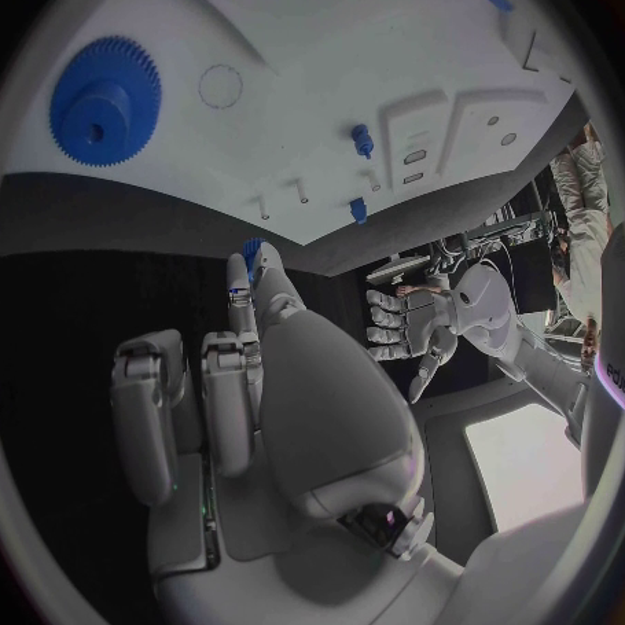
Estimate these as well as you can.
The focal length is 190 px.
Q: How far apart, point to point, are point (331, 300) and point (389, 268) (m)?
A: 0.579 m
Q: Check whether point (241, 173) lies at a greater depth than point (389, 268).
A: No
Q: How far from point (374, 150) is point (445, 283) (m)?
A: 1.728 m
Q: What is the distance between the camera and point (331, 300) (m)?
A: 1.509 m
Q: How far is it from point (241, 173) over to point (147, 223) (m)?
A: 0.106 m
